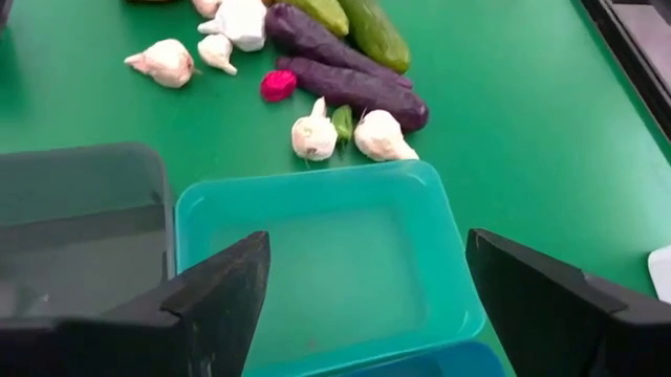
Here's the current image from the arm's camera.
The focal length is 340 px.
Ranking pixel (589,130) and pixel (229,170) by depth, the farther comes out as pixel (589,130).
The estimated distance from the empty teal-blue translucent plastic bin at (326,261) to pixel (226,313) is 8.4 inches.
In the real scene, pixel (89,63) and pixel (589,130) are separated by 21.2 inches, point to point.
